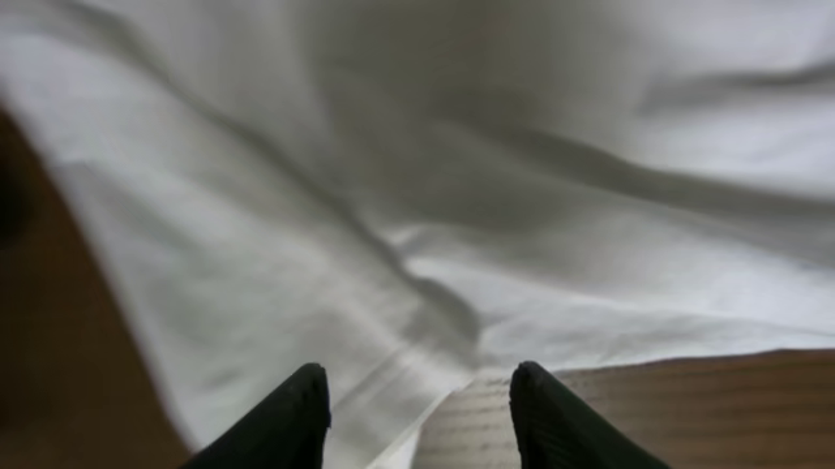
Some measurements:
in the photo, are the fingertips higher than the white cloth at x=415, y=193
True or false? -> False.
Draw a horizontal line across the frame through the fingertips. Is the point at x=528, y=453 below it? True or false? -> True.
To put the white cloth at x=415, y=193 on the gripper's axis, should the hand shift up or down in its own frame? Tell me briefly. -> The gripper should go up.
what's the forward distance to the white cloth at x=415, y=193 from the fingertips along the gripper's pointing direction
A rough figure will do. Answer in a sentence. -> The white cloth at x=415, y=193 lies ahead of the gripper tips, along the gripper axis, by 2 in.
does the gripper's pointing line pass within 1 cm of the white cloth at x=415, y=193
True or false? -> False
